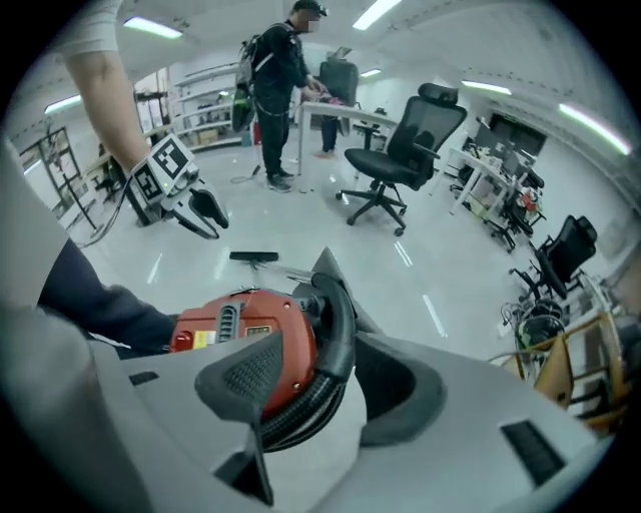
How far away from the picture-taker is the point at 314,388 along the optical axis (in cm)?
14.7

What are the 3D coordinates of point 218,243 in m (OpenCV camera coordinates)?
(-0.642, -0.107, 0.872)

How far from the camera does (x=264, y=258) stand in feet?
2.65

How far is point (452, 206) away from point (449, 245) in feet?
3.93

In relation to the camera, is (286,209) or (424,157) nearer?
(424,157)

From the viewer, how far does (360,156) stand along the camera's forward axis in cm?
89.4

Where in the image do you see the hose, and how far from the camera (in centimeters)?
(335, 320), 22.6 centimeters

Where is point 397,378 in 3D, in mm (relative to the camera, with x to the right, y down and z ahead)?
(41, 62, 63)

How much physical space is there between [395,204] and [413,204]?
500 millimetres

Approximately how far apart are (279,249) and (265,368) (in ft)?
2.74

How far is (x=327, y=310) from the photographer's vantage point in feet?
0.84

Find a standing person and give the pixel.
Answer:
(275, 90)

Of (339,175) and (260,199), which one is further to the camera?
(339,175)

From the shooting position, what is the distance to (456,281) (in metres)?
0.85

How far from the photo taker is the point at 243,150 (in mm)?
2432

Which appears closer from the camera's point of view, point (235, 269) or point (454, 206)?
point (235, 269)

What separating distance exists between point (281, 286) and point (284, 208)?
2.294ft

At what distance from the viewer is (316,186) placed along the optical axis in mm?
1482

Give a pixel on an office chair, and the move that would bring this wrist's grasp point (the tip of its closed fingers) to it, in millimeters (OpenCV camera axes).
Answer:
(401, 149), offset (659, -931, 854)

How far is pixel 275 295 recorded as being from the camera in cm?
24.7
